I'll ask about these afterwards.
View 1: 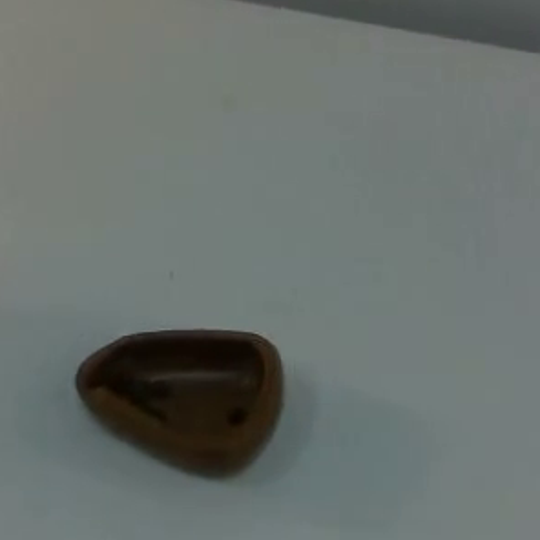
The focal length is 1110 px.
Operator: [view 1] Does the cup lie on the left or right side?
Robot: Left.
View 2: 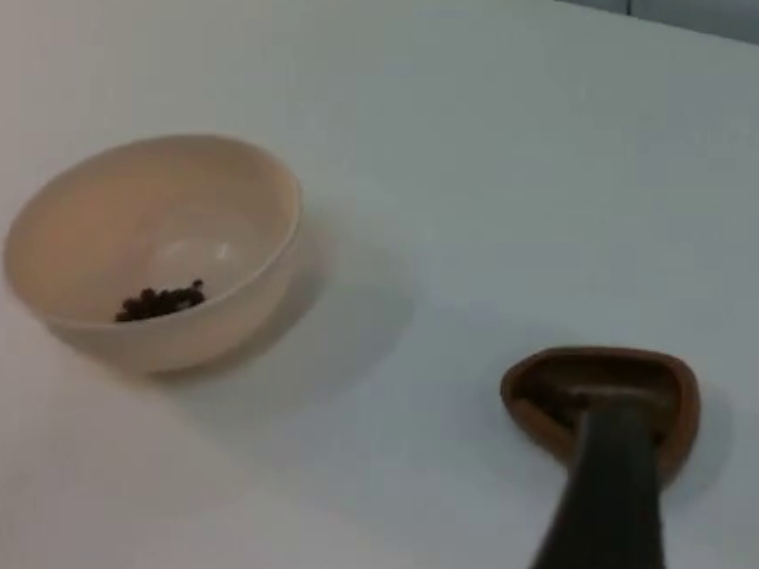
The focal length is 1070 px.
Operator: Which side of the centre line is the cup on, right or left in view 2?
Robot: Right.
